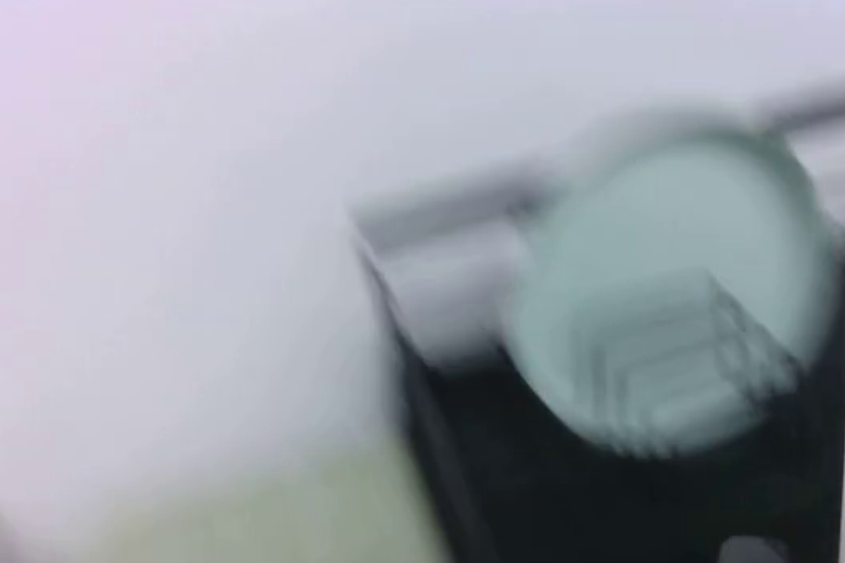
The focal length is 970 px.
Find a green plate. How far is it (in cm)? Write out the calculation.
Position in the image: (675, 303)
Opposite edges: (551, 406), (807, 173)
Size in the image = sqrt((807 - 551)**2 + (406 - 173)**2) = 346 px
Physical size ~ 19.1 cm
Distance from the camera = focal length * physical size / size in the image = 970 * 19.1 / 346 = 53.5 cm
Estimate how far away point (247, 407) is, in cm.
69.6
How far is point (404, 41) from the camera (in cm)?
57.2
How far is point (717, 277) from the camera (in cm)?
56.9
